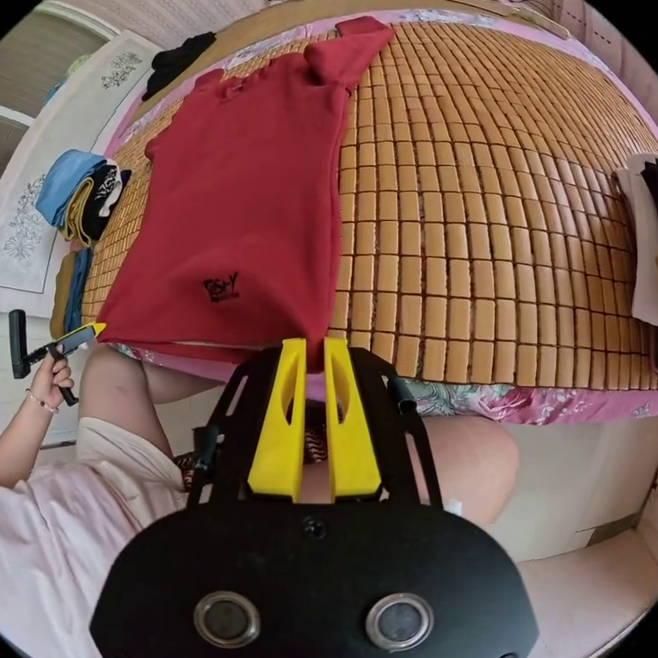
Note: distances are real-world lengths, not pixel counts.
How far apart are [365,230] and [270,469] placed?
263mm

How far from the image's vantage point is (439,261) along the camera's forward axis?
0.237 meters

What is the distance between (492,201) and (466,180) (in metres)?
0.040

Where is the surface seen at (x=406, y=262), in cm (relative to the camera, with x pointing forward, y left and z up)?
(24.8, -8.3, 7.1)

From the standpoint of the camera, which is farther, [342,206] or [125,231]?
[125,231]

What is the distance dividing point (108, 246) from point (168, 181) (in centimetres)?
39.6

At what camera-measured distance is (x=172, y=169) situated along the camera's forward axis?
1.125 ft

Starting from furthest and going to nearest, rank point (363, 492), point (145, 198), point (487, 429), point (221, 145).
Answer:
point (145, 198) > point (221, 145) > point (487, 429) > point (363, 492)

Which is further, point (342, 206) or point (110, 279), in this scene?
point (110, 279)

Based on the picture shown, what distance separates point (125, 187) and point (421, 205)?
88.2 cm

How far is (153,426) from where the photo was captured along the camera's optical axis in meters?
0.416

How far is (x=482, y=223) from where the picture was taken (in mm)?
225

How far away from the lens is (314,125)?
27.5 cm

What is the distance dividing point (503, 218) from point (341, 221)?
0.626ft

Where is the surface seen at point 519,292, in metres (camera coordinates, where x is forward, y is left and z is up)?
(0.207, -0.199, 0.039)

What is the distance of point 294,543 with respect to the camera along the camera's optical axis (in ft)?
0.128

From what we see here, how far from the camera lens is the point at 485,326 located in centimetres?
21.6

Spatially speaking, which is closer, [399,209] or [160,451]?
[399,209]

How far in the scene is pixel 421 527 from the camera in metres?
0.042

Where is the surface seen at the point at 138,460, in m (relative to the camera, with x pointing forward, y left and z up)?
(0.322, 0.356, -0.244)

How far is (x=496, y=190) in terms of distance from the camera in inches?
8.61

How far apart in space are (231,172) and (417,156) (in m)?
0.262

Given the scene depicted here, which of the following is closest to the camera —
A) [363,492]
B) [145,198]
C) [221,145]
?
[363,492]
